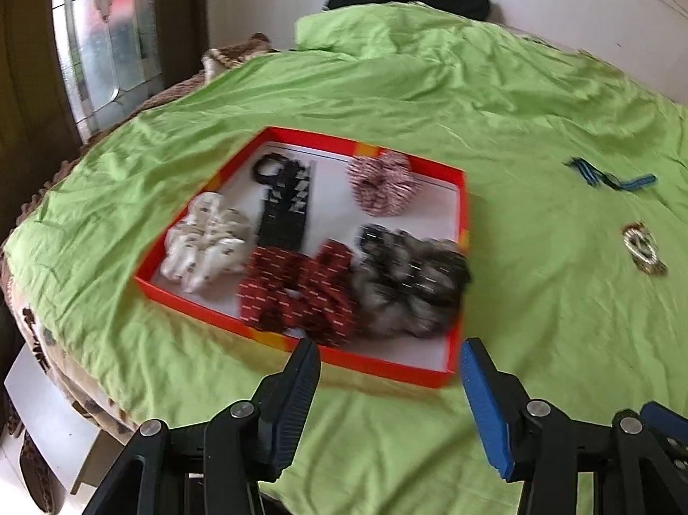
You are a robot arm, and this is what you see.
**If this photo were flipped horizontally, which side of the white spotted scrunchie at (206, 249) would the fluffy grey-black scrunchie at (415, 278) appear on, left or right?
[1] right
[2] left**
[2] left

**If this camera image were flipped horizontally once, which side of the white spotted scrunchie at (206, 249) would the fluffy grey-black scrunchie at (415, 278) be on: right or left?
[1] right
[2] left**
[2] left

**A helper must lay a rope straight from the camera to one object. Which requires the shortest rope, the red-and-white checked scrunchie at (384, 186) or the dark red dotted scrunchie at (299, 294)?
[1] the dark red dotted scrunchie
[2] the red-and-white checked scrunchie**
[1] the dark red dotted scrunchie

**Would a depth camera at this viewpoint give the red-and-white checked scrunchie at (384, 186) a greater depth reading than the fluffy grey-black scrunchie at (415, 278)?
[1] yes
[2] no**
[1] yes

